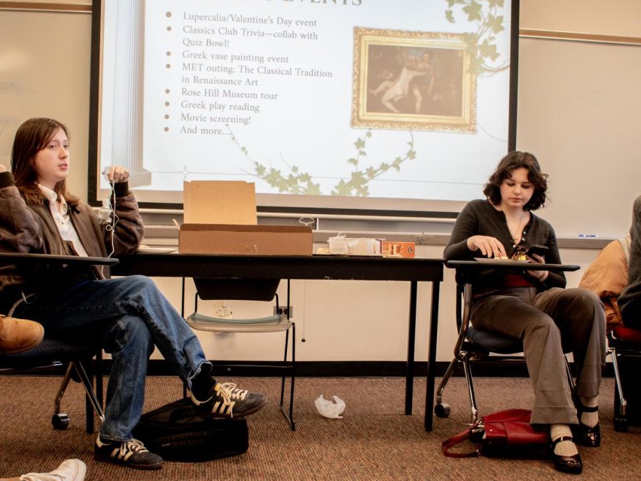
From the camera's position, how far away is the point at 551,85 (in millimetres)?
4216

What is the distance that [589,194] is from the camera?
4.24m

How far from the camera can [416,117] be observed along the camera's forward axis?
4.16 m

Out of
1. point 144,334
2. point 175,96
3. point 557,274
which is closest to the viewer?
point 144,334

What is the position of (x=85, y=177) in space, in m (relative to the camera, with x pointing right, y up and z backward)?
(-1.33, 0.36, -4.10)

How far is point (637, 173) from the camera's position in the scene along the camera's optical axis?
4266mm

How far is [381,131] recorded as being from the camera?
4143 millimetres

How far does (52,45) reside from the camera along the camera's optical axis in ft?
13.4

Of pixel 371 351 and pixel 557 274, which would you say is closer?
pixel 557 274

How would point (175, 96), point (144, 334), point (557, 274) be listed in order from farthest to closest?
point (175, 96) > point (557, 274) > point (144, 334)

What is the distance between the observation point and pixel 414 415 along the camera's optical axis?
3.17 m

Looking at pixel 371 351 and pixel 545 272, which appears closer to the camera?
pixel 545 272

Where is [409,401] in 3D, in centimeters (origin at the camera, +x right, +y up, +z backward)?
(41, -73, -320)

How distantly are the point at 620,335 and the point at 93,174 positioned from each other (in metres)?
2.89

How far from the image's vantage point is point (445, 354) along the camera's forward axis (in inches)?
168

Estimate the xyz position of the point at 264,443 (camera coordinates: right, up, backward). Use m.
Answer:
(-0.21, -0.75, -2.65)

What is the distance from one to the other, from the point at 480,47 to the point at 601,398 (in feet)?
6.93

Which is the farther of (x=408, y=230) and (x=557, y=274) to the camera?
(x=408, y=230)

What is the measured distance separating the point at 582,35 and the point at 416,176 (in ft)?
4.47

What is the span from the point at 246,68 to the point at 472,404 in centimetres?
234

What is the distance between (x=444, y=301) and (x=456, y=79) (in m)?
1.34

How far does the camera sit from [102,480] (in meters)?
2.21

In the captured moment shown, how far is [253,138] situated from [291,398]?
1.65 meters
